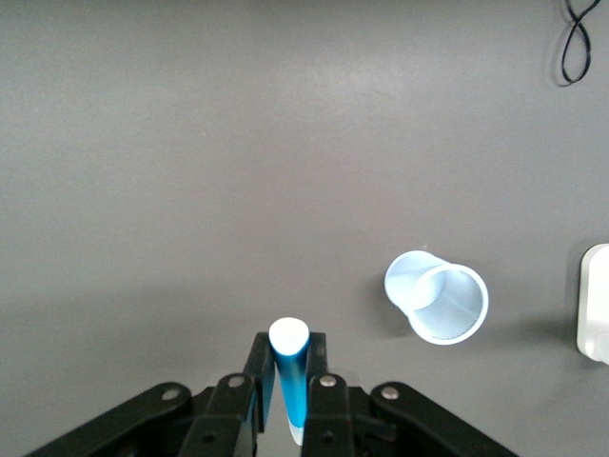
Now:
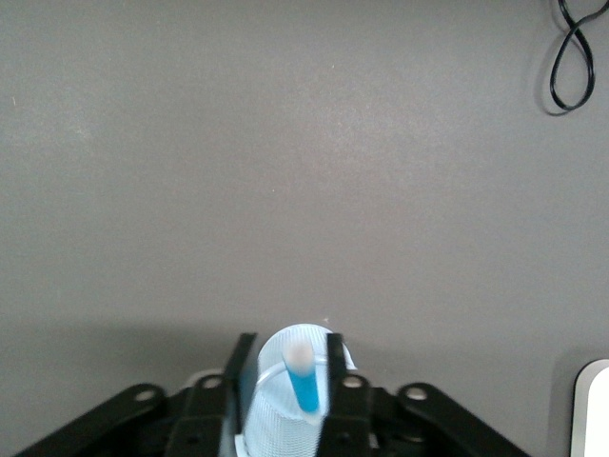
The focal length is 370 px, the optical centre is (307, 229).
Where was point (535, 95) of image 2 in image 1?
[550, 74]
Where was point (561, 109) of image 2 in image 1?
[567, 82]
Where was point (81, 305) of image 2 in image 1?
[271, 261]
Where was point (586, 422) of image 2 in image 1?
[588, 283]
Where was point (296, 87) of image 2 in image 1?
[390, 94]
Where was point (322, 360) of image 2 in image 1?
[435, 269]
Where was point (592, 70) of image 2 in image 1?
[589, 53]
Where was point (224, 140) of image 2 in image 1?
[347, 139]
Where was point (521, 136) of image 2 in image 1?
[542, 105]
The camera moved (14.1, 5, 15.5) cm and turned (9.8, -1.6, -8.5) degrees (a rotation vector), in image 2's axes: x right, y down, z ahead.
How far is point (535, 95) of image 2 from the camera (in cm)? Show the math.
Same point in image 1: (550, 74)
Lens distortion: small
Without the rotation = (550, 74) rotated by (-9.8, 1.6, 8.5) degrees = (568, 178)
Disparity in y = 178 - 95 = 83 px
Pixels from centre = 178 - 229 = -51 px
Depth = (focal length × move down - pixels from centre × move ahead) / disparity = (370 × 5 - (-51) × 15.5) / 83 = (1850 - (-790.5)) / 83 = 2640.5 / 83 = 31.8 cm
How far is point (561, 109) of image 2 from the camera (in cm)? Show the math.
Same point in image 1: (567, 82)
Lens distortion: small
Without the rotation = (567, 82) rotated by (-9.8, 1.6, 8.5) degrees = (585, 188)
Disparity in y = 188 - 109 = 79 px
Pixels from centre = 188 - 229 = -41 px
Depth = (focal length × move down - pixels from centre × move ahead) / disparity = (370 × 5 - (-41) × 15.5) / 79 = (1850 - (-635.5)) / 79 = 2485.5 / 79 = 31.5 cm
